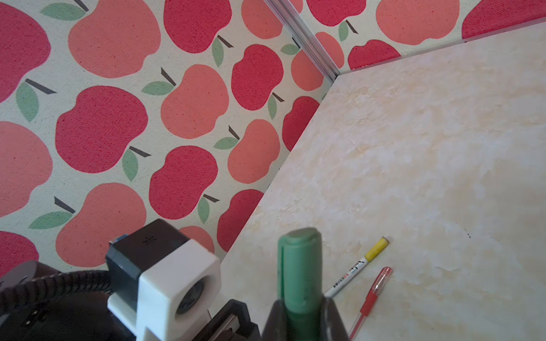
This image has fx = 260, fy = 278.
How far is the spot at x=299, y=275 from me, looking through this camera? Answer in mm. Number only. 82
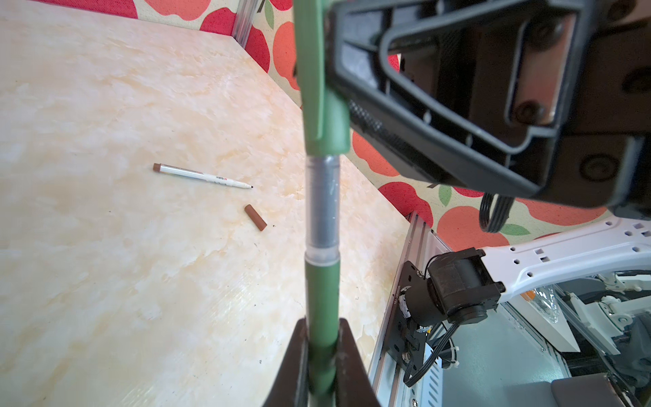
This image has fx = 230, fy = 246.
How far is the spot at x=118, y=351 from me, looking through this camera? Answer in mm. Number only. 192
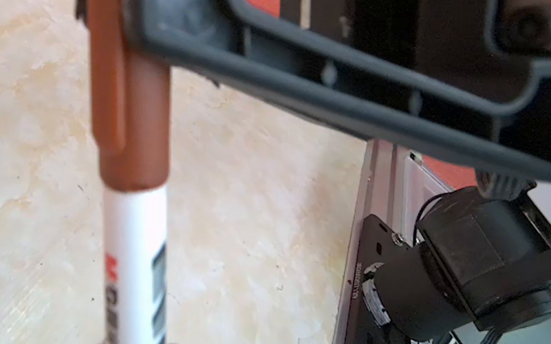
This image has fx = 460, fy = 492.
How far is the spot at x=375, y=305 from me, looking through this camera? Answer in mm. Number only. 453
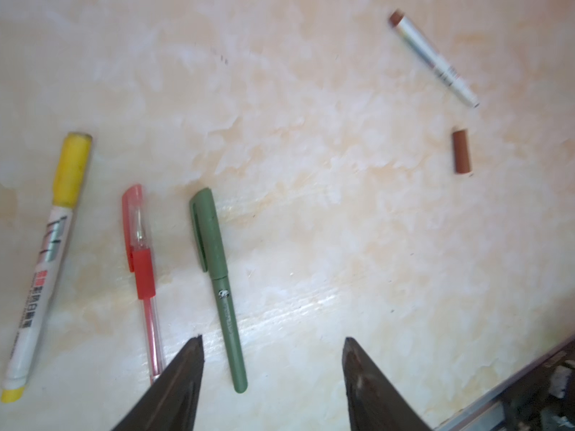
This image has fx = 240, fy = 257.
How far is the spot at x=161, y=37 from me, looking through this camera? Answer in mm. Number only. 159
